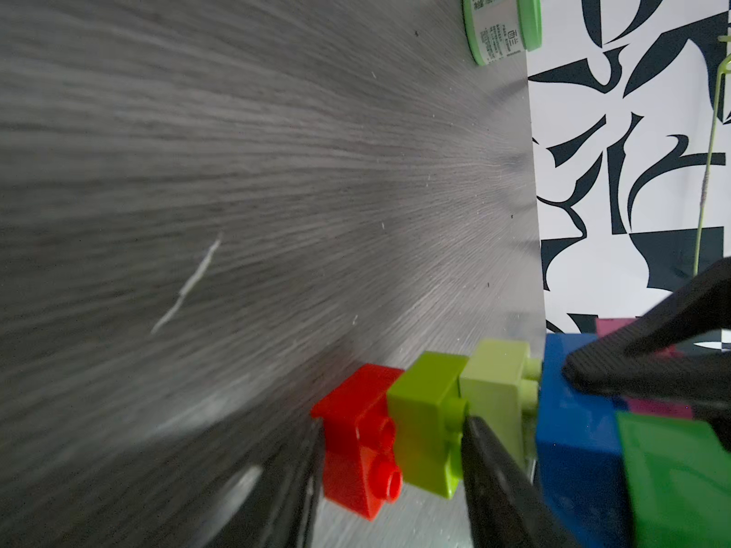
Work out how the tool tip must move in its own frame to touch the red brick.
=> left 7 mm; up 12 mm; back 7 mm
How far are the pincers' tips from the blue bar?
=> 51 mm
